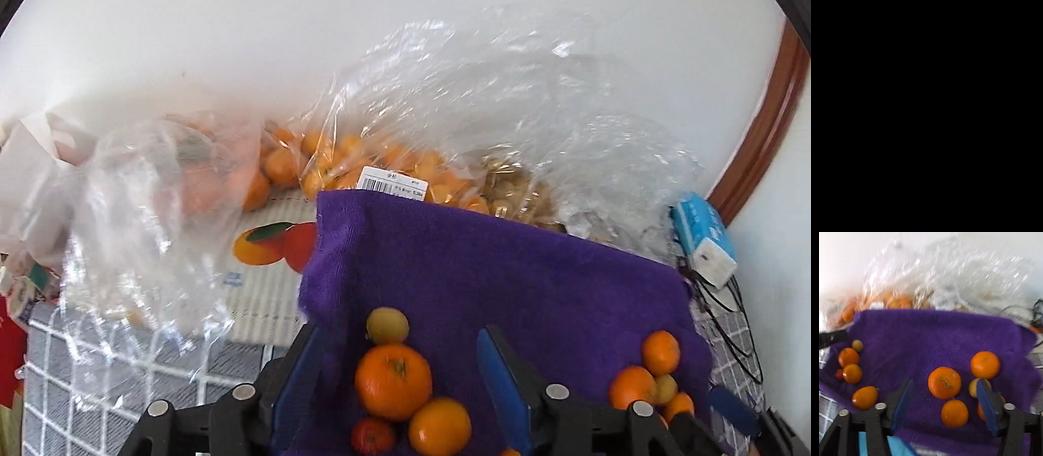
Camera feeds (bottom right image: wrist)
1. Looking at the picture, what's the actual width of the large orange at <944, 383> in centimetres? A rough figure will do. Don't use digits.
four centimetres
